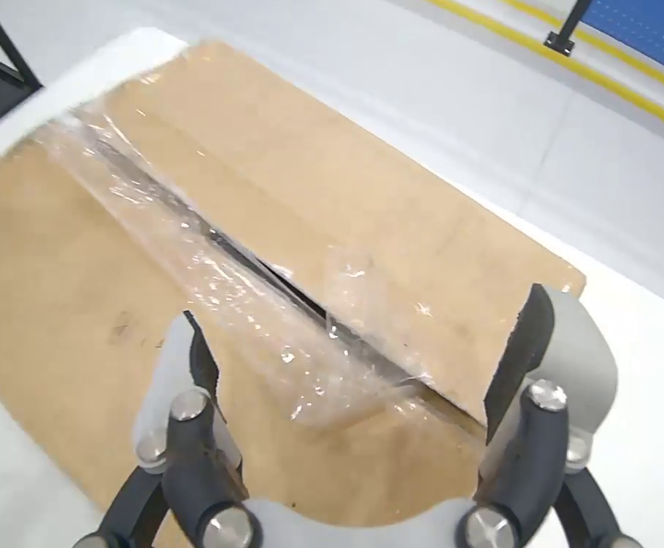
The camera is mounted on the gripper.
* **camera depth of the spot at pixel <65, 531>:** 28 centimeters
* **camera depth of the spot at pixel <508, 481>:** 6 centimeters
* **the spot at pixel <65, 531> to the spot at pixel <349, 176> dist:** 34 centimeters
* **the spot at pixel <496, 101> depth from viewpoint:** 140 centimeters
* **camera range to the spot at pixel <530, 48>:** 157 centimeters
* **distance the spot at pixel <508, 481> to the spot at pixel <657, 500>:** 40 centimeters
